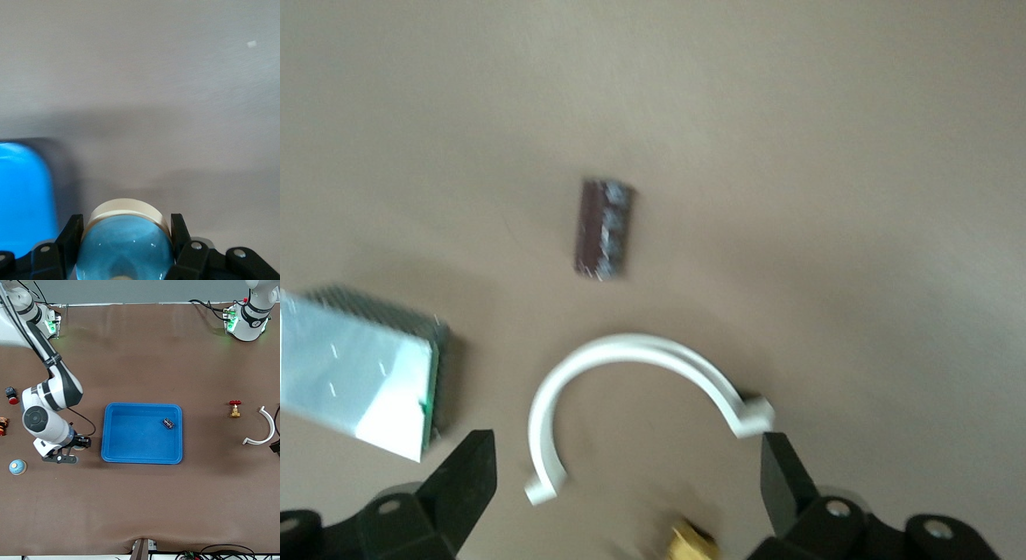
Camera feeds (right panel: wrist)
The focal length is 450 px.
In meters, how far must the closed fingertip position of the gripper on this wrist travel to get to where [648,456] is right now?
0.196

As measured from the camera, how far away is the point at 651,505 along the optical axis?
35.7cm

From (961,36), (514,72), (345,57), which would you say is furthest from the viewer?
(345,57)

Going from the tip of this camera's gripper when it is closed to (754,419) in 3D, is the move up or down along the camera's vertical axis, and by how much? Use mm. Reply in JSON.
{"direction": "down", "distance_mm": 27}

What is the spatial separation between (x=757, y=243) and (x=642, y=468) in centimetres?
19.5

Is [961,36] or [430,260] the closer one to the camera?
[961,36]

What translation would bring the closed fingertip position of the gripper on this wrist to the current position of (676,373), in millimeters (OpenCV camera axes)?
(25, 2, 163)

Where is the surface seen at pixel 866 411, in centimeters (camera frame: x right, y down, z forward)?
(14.3, 8.6, 30.7)

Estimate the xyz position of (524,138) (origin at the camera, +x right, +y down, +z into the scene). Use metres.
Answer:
(-0.091, -0.101, 0.309)

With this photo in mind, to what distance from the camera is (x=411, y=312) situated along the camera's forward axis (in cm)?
35.9

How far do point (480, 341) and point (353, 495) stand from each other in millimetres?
221

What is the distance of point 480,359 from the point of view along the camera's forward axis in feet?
1.171

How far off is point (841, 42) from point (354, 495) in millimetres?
540

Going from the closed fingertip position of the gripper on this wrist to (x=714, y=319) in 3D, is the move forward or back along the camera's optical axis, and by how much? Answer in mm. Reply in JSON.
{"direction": "forward", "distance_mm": 148}

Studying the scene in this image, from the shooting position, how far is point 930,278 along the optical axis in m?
0.280

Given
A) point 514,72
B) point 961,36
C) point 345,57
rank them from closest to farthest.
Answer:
point 961,36 → point 514,72 → point 345,57

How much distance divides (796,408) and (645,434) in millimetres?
114

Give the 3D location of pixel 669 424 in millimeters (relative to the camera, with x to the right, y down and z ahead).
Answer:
(10, 104, 338)

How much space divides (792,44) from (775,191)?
0.278ft

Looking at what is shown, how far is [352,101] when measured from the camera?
327 mm

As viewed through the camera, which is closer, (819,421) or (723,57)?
(723,57)

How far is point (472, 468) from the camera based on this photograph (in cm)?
13.1

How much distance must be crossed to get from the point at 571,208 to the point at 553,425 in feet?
0.564

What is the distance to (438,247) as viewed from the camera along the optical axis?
1.119 feet

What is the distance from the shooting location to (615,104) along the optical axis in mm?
292

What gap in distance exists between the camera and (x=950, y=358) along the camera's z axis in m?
0.288

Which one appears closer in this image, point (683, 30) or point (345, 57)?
point (683, 30)
